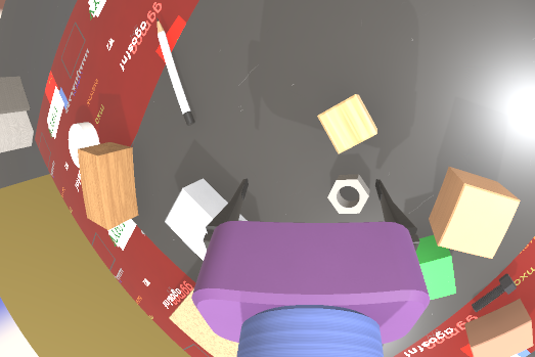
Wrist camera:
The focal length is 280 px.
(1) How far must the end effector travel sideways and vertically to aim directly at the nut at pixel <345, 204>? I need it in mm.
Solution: 25 to the right; 20 down
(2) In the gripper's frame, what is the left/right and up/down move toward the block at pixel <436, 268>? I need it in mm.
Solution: 85 to the right; 37 down
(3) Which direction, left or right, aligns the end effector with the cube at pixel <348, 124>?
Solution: right
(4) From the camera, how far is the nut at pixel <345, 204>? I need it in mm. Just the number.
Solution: 200
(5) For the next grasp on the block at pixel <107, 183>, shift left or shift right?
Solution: left
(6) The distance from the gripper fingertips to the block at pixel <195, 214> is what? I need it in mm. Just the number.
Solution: 99
